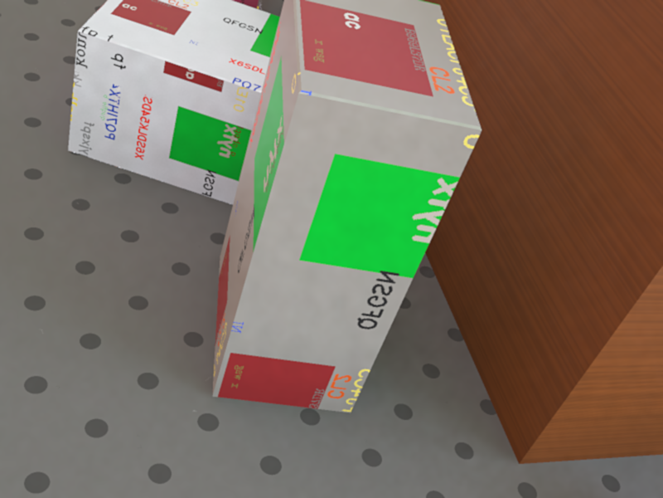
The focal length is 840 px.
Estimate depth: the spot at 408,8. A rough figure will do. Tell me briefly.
It's 352 mm away.
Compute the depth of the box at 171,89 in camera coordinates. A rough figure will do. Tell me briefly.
Roughly 449 mm.
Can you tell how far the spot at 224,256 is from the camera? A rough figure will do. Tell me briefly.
434 mm.
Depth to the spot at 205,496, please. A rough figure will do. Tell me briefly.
350 mm, roughly.
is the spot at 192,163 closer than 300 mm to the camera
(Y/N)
N.
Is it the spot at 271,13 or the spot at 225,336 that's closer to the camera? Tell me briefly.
The spot at 225,336 is in front.
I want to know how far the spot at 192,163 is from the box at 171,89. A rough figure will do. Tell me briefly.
About 47 mm apart.
